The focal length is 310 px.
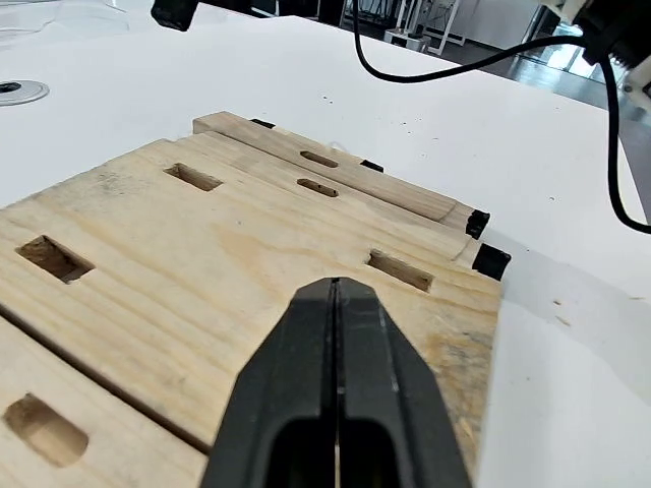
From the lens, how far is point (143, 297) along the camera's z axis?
128mm

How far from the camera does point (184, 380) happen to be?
0.358 ft

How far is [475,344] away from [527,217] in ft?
0.63

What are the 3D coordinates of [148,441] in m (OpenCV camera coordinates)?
(-0.058, 0.055, 0.097)

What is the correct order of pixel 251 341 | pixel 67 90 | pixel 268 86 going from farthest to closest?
1. pixel 268 86
2. pixel 67 90
3. pixel 251 341

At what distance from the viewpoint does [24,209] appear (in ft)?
0.49

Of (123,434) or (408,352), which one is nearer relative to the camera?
(408,352)

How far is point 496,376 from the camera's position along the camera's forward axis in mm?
157

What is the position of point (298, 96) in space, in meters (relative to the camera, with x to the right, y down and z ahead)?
(-0.041, -0.206, 0.374)

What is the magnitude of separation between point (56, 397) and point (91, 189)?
0.374 ft

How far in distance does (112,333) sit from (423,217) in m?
0.17

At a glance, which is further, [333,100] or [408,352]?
[333,100]

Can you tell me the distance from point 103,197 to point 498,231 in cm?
26.7

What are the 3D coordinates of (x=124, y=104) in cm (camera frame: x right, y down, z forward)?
(-19.9, -15.5, 29.4)

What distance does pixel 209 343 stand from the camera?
119 mm

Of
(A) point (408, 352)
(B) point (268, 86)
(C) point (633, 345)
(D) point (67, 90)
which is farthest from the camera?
(B) point (268, 86)

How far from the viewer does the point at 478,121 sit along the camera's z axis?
40.7 centimetres

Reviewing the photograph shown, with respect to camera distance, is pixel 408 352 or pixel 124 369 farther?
pixel 124 369

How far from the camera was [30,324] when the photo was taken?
0.369 ft

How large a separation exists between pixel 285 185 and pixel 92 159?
15.1 cm

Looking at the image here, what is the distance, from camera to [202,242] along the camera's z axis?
154 millimetres

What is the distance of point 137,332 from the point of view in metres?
0.12

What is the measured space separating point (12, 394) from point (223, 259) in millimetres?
85
